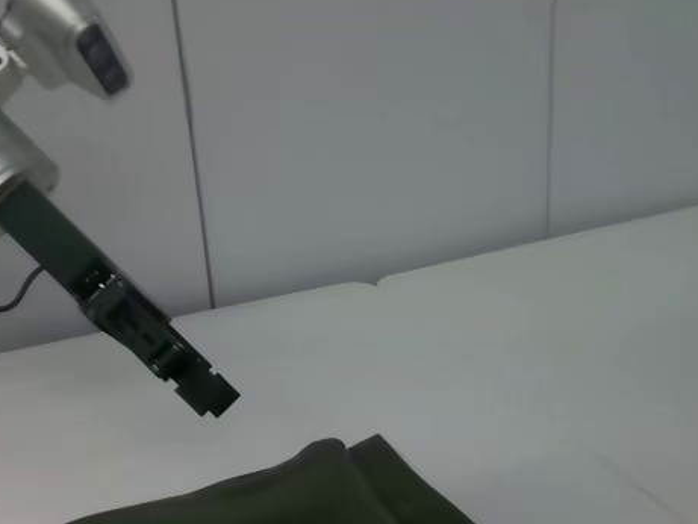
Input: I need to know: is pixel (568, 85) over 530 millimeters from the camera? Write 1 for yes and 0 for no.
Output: 1
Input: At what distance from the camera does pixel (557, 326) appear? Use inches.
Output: 31.4 inches
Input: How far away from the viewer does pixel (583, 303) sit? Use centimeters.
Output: 84.0 centimeters
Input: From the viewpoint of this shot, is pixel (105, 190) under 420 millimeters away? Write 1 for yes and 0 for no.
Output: 0
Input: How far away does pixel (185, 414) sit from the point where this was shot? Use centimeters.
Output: 69.2 centimeters
